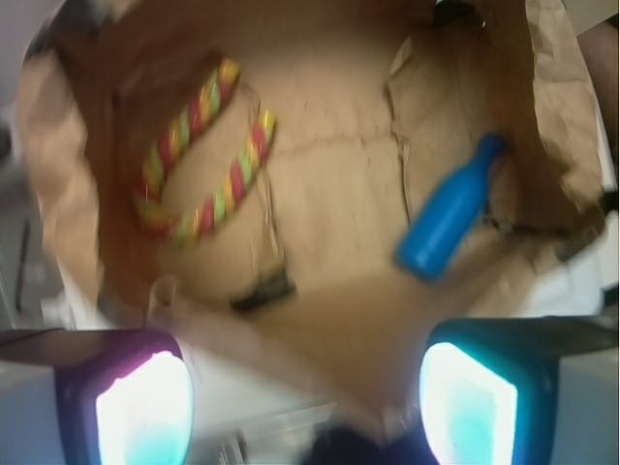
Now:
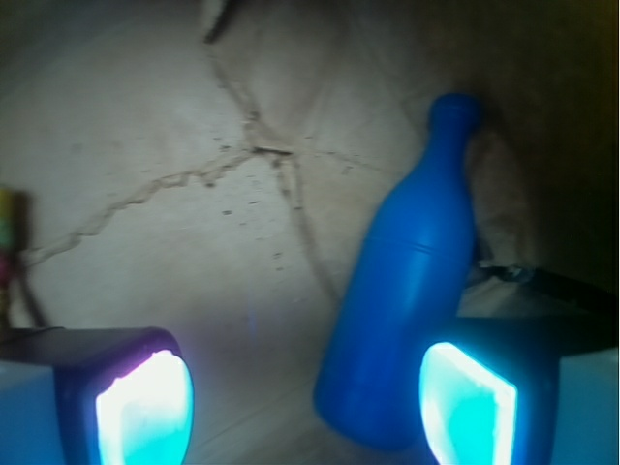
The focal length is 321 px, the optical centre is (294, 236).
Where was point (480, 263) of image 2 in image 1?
[485, 216]
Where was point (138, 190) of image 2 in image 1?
[330, 135]
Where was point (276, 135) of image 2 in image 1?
[403, 129]
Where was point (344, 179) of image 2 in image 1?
[429, 160]
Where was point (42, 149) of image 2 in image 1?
[289, 101]
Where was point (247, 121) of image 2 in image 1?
[392, 118]
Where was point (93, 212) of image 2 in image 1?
[306, 139]
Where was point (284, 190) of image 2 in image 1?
[399, 156]
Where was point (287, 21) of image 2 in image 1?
[426, 75]
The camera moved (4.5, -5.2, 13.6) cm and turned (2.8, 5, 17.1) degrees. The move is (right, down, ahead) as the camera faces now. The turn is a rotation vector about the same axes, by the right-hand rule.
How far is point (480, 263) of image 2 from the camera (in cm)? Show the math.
Match in image 1: (485, 216)
Lens distortion: small
With the camera's turn undone = (485, 216) rotated by (-2.8, -5, -17.1) degrees = (437, 184)
Parallax in y = 184 - 263 = -79 px
Pixels from centre = 184 - 236 = -52 px
Depth = (focal length · move down - pixels from centre · move ahead) / parallax = (321 · (-5.2) - (-52) · 13.6) / (-79) = (-1669.2 - (-707.2)) / (-79) = -962 / (-79) = 12.2 cm
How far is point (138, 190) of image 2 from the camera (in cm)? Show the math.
Match in image 1: (330, 135)
Lens distortion: small
With the camera's turn undone = (330, 135) rotated by (-2.8, -5, -17.1) degrees = (274, 150)
Parallax in x = 274 - 138 = 136 px
Pixels from centre = 274 - 294 = -20 px
Depth = (focal length · move right - pixels from centre · move ahead) / parallax = (321 · 4.5 - (-20) · 13.6) / 136 = (1444.5 - (-272)) / 136 = 1716.5 / 136 = 12.6 cm
